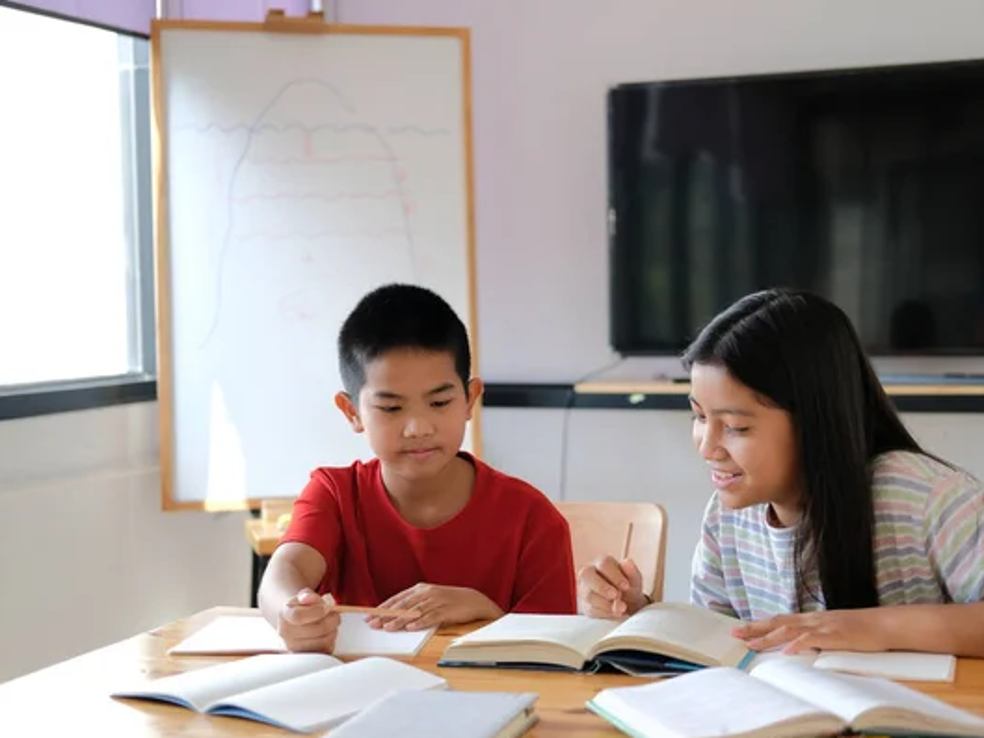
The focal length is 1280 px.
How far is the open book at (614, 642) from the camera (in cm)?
130.0
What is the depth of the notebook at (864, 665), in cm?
126.2
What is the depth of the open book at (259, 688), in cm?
119.6
